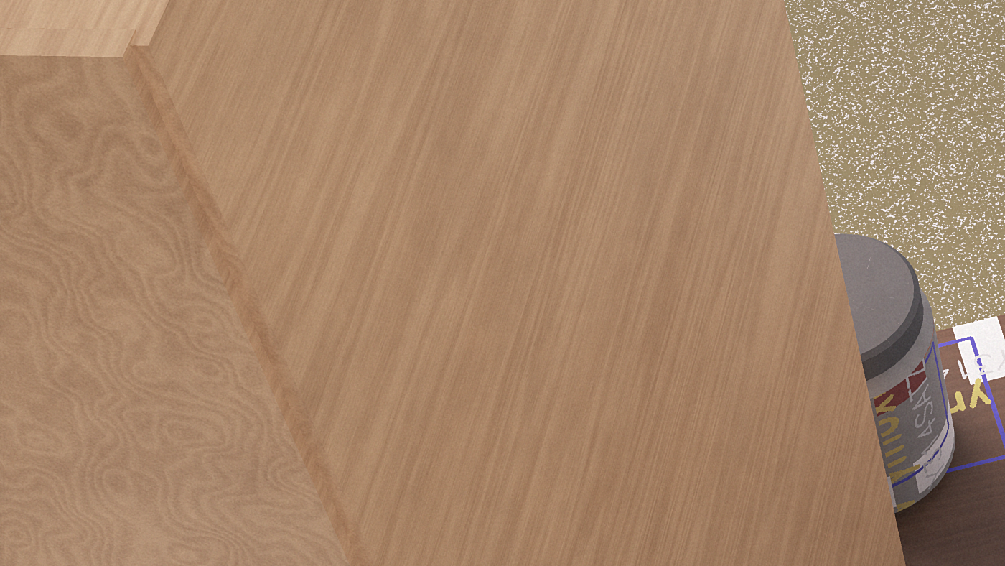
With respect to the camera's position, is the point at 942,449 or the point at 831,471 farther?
the point at 942,449

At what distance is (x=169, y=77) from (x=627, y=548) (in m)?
0.302

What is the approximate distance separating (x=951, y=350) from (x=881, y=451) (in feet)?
0.328

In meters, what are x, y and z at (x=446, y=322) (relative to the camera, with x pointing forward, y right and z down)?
(0.633, -0.012, 0.009)

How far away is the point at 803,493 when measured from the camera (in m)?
0.953

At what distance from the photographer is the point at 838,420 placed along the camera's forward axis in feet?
3.273

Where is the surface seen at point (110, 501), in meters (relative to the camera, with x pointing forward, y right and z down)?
(0.600, -0.081, 0.045)

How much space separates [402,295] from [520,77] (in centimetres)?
8.6

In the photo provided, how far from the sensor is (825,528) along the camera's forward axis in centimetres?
98.4

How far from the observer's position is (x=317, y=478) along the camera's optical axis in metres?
0.578

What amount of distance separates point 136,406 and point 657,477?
0.250 metres

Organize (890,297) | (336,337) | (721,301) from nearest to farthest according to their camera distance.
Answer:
(336,337), (721,301), (890,297)

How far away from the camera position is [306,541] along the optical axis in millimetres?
593

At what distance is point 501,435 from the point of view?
67.0 centimetres

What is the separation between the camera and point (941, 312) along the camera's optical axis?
2.119 metres

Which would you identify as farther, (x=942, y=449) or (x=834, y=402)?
(x=942, y=449)

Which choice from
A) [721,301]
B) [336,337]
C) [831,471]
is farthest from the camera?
[831,471]

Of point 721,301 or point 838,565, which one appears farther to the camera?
point 838,565

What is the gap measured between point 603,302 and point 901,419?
1.241 ft

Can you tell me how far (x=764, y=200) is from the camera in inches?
35.05

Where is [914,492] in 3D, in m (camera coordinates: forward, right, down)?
(1.125, 0.160, 0.081)

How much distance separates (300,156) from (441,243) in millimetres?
79

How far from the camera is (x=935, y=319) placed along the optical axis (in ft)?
6.939
